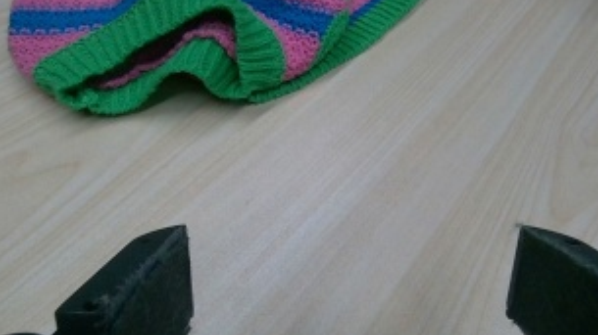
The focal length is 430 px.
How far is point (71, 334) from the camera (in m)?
0.063
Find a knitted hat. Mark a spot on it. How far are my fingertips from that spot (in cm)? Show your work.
Where the fingertips would meet: pixel (352, 247), depth ≈ 11.2 cm
Knitted hat: pixel (100, 42), depth ≈ 18.5 cm
Ahead = object depth − fingertip depth = 18.5 − 11.2 = 7.3 cm
Right of the fingertips ≈ -10.3 cm
Down from the fingertips ≈ -8.6 cm
Straight-line distance = √(ahead² + right² + down²) = √(7.3² + (-10.3)² + (-8.6)²) = 15.3 cm
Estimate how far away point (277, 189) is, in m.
0.169
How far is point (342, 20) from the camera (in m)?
0.203
